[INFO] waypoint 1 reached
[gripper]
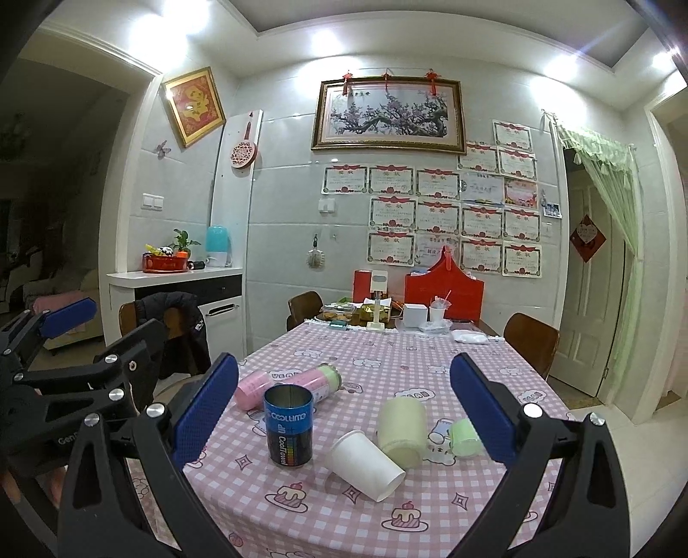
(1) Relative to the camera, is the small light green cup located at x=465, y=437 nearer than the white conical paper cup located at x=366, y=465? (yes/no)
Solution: No.
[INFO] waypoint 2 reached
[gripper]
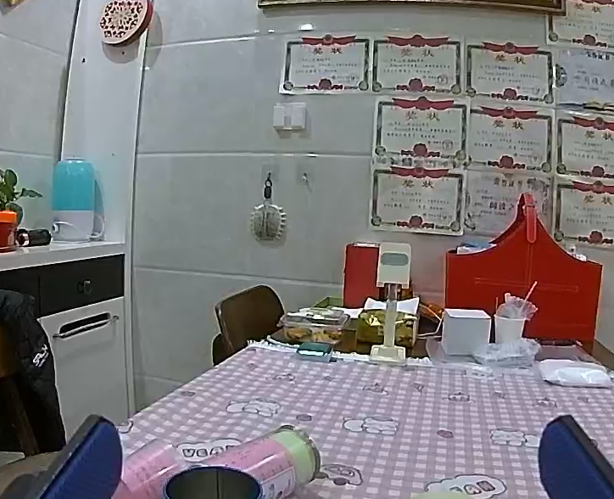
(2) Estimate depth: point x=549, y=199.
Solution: Roughly 141 centimetres.
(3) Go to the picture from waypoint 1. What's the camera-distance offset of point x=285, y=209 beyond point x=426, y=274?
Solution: Roughly 37 centimetres.
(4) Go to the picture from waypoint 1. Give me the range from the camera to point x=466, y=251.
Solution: Roughly 141 centimetres.
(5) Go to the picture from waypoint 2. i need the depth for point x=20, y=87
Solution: Roughly 157 centimetres.
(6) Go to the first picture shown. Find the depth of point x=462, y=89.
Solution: Roughly 130 centimetres.
